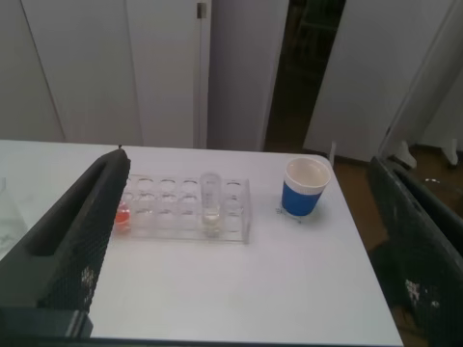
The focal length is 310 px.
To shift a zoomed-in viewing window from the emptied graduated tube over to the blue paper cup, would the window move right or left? Right
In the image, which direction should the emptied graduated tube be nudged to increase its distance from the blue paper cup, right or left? Left
